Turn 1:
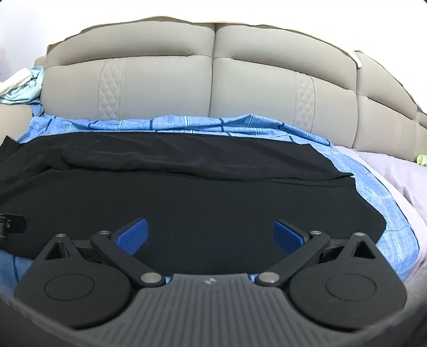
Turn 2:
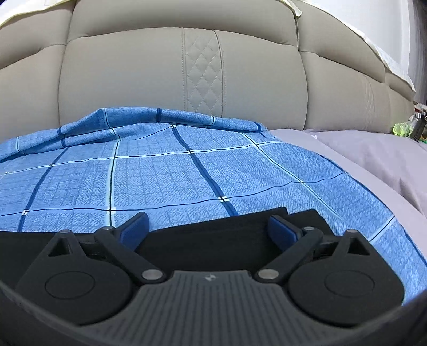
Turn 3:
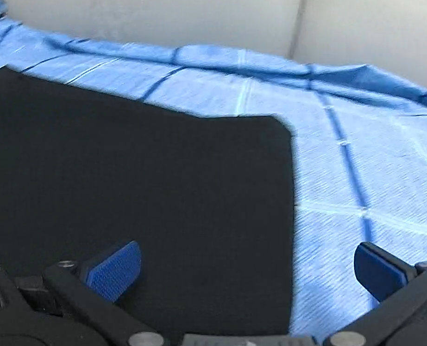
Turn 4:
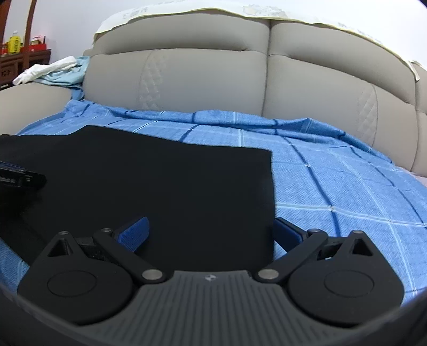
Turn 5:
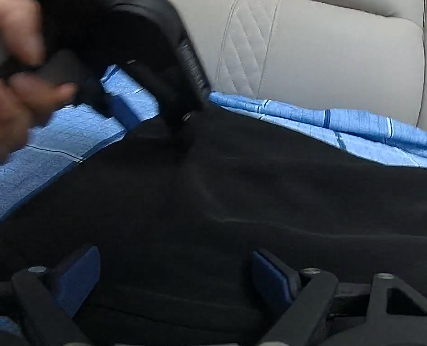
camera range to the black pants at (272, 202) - 18cm.
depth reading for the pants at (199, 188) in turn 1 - 33cm.
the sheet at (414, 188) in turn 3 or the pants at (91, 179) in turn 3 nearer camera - The pants.
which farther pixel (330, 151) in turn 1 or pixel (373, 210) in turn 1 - Pixel (330, 151) in turn 1.
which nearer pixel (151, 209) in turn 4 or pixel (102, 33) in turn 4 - Pixel (151, 209) in turn 4.
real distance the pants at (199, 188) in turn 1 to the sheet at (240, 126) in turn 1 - 34cm.
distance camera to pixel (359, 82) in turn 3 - 49cm.
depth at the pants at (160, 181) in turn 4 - 18cm.
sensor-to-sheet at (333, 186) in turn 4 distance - 24cm.
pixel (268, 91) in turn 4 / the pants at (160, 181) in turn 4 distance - 47cm.
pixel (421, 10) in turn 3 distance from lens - 47cm.
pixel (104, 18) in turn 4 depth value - 78cm.
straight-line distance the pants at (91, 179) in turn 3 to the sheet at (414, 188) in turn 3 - 26cm.
